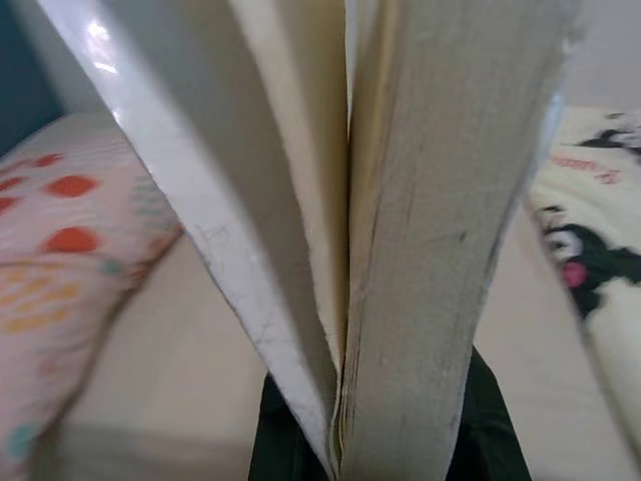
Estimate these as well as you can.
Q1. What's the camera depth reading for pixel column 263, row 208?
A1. About 6.0 centimeters

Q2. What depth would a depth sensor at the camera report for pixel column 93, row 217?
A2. About 57.2 centimeters

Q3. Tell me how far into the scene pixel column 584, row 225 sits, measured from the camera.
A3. About 63.1 centimeters

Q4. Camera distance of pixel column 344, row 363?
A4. About 6.3 centimeters

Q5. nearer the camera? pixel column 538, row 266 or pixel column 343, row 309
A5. Pixel column 343, row 309

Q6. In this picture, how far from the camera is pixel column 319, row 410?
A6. About 6.5 centimeters

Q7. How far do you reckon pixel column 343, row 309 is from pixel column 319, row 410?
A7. About 1.7 centimeters

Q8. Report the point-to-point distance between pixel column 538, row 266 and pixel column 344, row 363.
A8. About 66.5 centimeters

